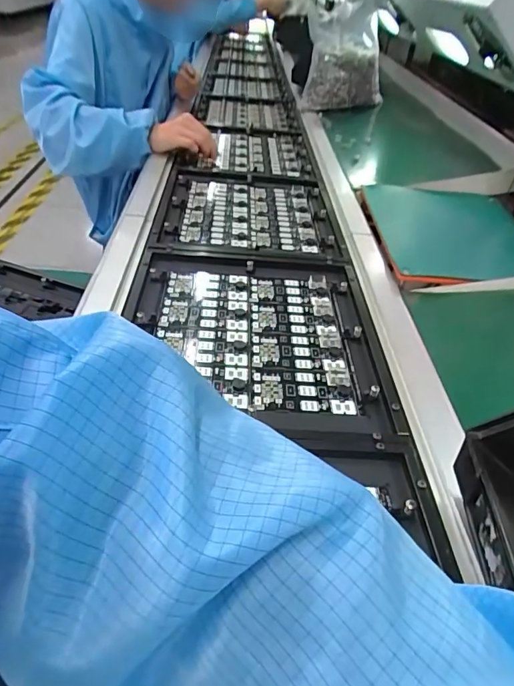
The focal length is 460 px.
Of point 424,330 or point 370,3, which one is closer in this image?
point 424,330

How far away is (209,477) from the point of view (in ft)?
0.532

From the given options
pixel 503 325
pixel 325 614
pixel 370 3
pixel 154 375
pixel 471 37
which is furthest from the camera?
pixel 370 3

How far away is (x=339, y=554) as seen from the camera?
0.151 m

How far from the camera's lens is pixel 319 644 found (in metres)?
0.141

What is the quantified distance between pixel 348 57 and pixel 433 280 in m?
0.987

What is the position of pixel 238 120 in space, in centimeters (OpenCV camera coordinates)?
(-5.7, -68.1, 143.2)

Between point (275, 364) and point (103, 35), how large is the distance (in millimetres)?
956

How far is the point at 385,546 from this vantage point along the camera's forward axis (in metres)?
0.156

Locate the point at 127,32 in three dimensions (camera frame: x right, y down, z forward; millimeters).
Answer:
(-309, -737, 1113)

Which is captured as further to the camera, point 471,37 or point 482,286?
point 471,37

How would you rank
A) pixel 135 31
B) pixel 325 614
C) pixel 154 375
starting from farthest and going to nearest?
pixel 135 31 > pixel 154 375 > pixel 325 614

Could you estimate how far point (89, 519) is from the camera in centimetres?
14.6

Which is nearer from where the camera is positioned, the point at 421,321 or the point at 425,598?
the point at 425,598

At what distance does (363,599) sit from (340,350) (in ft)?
1.183

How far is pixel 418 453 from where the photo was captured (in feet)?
1.252

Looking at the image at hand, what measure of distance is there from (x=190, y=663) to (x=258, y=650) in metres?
0.035

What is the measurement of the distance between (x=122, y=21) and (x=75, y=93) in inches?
10.63

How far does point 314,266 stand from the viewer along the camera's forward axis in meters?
0.631

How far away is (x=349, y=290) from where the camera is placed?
58.7 cm

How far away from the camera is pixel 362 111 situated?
1.403 meters

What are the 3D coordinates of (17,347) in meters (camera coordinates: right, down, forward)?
(-0.084, 0.002, 0.161)

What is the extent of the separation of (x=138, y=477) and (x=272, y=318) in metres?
0.383
